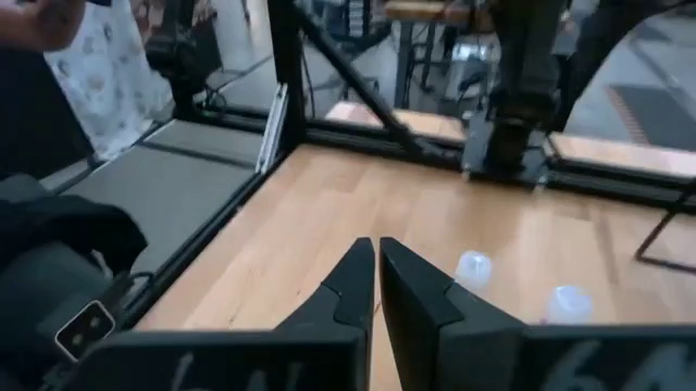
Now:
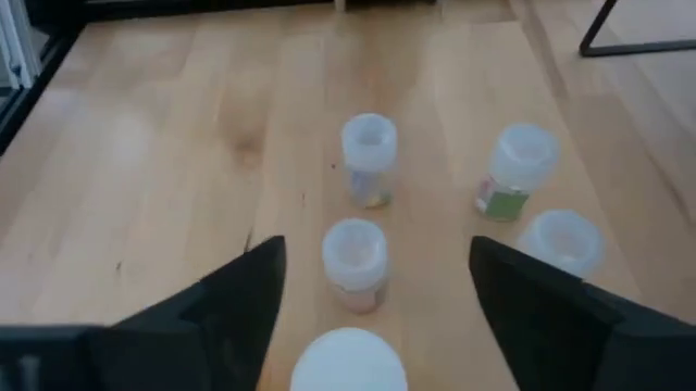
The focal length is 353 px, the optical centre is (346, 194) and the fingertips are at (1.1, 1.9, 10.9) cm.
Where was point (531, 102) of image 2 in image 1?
[589, 279]
